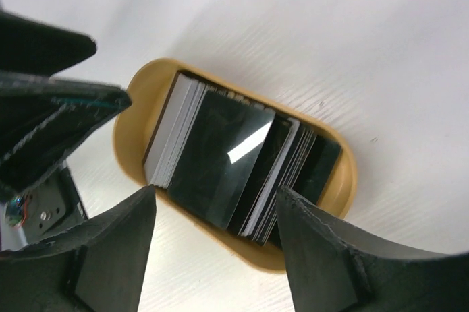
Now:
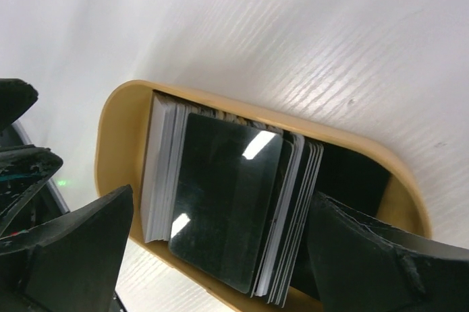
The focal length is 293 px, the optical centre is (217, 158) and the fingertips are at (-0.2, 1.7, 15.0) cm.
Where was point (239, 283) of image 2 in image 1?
[221, 221]
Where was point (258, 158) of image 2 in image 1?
[255, 130]
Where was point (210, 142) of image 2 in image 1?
[220, 114]
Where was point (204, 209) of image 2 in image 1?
[206, 162]
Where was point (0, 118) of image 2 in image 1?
[61, 62]
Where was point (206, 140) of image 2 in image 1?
[217, 112]
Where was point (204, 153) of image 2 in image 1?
[213, 121]
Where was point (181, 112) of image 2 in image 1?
[201, 88]
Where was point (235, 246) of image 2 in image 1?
[224, 192]
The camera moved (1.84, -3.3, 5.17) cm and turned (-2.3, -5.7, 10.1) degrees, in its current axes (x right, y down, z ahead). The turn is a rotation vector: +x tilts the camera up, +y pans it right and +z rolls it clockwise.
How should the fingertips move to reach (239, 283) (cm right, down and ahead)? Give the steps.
In image 1: (221, 221)
Lens distortion: small
Corrected for the turn = (221, 221) rotated by (2.3, 5.7, -10.1) degrees = (260, 205)
Parallax in y = 205 - 283 = -78 px
Pixels from centre = 205 - 158 = 47 px
Depth = (focal length * move down - pixels from centre * move ahead) / parallax = (293 * (-3.3) - 47 * 5.17) / (-78) = (-966.9 - 242.99) / (-78) = -1209.89 / (-78) = 15.5 cm
Right of the camera = (x - centre x) * depth / focal length = (239 - 217) * 15.5 / 293 = 1.2 cm
Down from the camera = (y - centre y) * depth / focal length = (283 - 158) * 15.5 / 293 = 6.6 cm
Offset = (right, down, depth) - fingertips = (1.2, 6.6, 15.5) - (-0.2, 1.7, 15.0) = (1.4, 4.9, 0.5) cm
If I closed now, would that point be between the fingertips? no
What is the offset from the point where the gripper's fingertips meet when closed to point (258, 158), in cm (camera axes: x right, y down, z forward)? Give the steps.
In image 1: (255, 130)
Lens distortion: small
Corrected for the turn = (255, 130) rotated by (2.3, 5.7, -10.1) degrees = (279, 109)
Parallax in y = 109 - 158 = -49 px
Pixels from centre = 109 - 158 = -49 px
Depth = (focal length * move down - pixels from centre * move ahead) / parallax = (293 * (-3.3) - (-49) * 5.17) / (-49) = (-966.9 - (-253.33)) / (-49) = -713.57 / (-49) = 14.6 cm
Right of the camera = (x - centre x) * depth / focal length = (258 - 217) * 14.6 / 293 = 2.0 cm
Down from the camera = (y - centre y) * depth / focal length = (158 - 158) * 14.6 / 293 = 0.0 cm
Offset = (right, down, depth) - fingertips = (2.0, 0.0, 14.6) - (-0.2, 1.7, 15.0) = (2.2, -1.7, -0.4) cm
If I closed now, would that point be between the fingertips? maybe
